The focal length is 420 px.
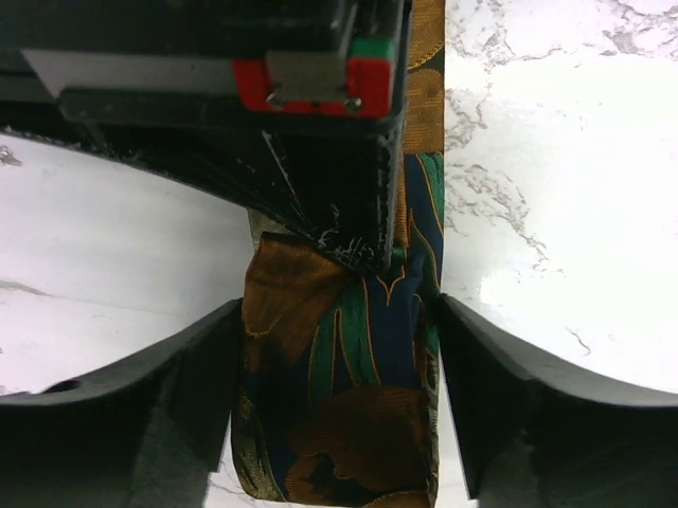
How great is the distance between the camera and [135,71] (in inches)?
2.09

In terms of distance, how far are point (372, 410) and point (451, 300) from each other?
4.9cm

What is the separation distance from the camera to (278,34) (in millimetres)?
45

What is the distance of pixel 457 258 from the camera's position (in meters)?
0.148

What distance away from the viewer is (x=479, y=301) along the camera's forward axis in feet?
0.495

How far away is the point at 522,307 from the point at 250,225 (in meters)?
0.102

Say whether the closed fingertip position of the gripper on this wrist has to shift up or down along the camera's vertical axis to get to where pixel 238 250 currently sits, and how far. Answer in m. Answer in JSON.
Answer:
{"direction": "up", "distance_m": 0.021}

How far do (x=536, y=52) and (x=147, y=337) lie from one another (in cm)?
17.6

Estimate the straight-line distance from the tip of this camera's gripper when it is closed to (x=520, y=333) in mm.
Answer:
67

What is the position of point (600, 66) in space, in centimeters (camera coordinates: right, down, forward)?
(7.9, -5.9, 12.8)

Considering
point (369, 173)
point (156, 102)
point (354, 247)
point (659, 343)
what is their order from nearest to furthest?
1. point (156, 102)
2. point (369, 173)
3. point (354, 247)
4. point (659, 343)

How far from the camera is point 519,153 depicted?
137 mm

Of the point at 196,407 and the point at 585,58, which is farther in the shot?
the point at 585,58

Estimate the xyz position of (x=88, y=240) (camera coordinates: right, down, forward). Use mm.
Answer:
(-101, -6, 162)

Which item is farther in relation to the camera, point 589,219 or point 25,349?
point 25,349

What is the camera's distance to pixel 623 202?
5.39 inches

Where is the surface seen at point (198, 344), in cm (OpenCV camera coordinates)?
(-3.6, 2.2, 10.3)

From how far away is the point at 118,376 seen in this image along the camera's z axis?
81mm

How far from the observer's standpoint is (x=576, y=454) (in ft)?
0.202

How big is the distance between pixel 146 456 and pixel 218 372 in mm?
42

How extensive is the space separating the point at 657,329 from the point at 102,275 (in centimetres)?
21.0

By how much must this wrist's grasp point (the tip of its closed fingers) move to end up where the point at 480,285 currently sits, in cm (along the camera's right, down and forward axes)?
(5.0, -0.8, 0.0)

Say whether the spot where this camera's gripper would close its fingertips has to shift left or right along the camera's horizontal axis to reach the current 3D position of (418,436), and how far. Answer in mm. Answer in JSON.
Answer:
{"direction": "right", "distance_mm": 21}

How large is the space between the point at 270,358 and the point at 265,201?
0.045m

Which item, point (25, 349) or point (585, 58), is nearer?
point (585, 58)

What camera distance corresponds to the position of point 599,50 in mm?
127

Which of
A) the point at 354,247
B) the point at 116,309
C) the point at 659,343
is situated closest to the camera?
the point at 354,247
